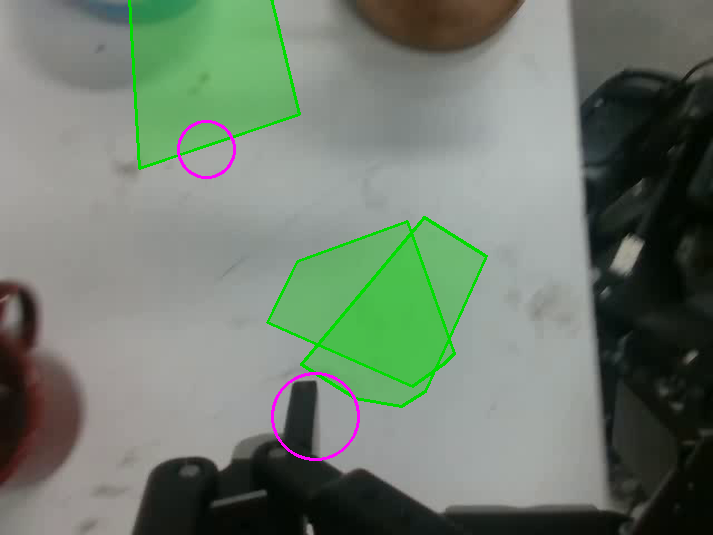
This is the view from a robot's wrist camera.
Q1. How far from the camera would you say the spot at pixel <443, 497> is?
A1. That's 439 millimetres.

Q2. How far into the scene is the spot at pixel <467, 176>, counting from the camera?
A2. About 490 millimetres from the camera.

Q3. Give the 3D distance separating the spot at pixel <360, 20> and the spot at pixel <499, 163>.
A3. Around 152 millimetres, point to point.

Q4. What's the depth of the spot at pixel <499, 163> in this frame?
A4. Roughly 493 millimetres.

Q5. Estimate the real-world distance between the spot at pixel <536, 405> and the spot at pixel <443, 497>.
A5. 87 millimetres

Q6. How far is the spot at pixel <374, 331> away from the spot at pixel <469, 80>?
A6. Just about 203 millimetres.

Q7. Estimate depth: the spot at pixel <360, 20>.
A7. It's roughly 515 millimetres from the lens.

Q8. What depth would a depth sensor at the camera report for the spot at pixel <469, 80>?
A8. It's about 508 millimetres away.

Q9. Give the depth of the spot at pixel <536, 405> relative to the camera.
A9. That's 454 millimetres.

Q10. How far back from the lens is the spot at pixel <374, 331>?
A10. 461 millimetres.

